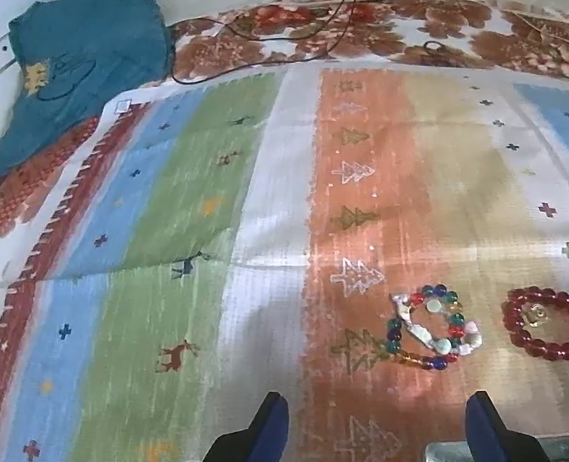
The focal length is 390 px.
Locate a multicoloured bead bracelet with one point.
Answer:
(434, 327)

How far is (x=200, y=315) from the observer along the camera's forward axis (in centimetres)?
29.0

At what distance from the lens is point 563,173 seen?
0.346 meters

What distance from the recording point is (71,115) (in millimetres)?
637

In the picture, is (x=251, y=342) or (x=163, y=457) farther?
(x=251, y=342)

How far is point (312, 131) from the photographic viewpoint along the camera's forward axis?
449 mm

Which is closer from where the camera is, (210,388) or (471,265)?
(210,388)

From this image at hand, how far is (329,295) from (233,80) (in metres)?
0.457

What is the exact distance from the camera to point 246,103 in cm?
53.2

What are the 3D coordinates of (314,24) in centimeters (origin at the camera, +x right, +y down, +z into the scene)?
(3.6, -43.4, 73.0)

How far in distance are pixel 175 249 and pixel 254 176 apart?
0.370ft

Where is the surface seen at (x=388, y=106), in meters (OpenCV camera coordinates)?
(0.126, -0.166, 0.476)

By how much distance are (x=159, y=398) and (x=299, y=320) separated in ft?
0.386

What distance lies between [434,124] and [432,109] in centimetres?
4.2

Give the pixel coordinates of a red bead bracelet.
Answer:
(549, 322)

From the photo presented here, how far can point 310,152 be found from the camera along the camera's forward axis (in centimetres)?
41.9

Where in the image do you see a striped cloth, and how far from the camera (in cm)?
[269,244], 33.1 cm

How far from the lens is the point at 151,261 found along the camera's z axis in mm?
343

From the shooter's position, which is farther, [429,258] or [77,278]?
[77,278]

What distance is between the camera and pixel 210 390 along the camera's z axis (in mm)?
245
